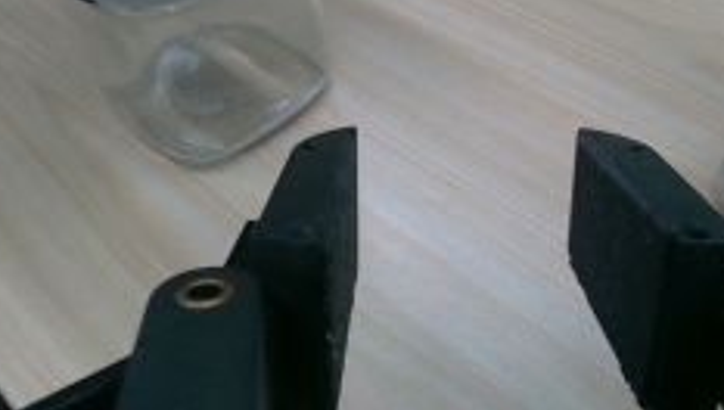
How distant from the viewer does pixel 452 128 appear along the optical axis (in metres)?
0.238

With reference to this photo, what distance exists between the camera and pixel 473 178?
0.734 feet

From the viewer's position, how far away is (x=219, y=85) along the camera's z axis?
21.6 cm

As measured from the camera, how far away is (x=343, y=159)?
3.81 inches

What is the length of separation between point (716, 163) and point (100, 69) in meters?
0.209

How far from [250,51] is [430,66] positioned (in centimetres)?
7.7

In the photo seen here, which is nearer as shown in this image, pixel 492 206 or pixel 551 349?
pixel 551 349

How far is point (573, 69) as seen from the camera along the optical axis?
0.253 m

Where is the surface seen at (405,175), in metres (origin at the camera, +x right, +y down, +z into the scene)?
(0.015, -0.010, 0.226)

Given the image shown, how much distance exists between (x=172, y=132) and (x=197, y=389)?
0.179m

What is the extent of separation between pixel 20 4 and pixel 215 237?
0.167 meters

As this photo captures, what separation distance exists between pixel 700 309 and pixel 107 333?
0.555ft

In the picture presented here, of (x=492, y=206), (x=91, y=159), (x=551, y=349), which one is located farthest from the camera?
(x=91, y=159)

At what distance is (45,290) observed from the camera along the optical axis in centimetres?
20.9

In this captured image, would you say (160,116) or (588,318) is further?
(160,116)

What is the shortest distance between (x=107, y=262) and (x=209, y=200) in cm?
3.6

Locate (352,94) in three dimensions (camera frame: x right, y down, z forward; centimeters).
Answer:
(-0.3, -4.2, 25.2)

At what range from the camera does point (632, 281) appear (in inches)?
3.10

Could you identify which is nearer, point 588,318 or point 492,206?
point 588,318

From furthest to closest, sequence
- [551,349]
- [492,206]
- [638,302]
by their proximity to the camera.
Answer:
[492,206], [551,349], [638,302]

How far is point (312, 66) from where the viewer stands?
9.40 inches

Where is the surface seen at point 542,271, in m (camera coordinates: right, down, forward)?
(0.054, 0.020, 0.200)

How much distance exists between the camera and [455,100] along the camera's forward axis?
247 millimetres
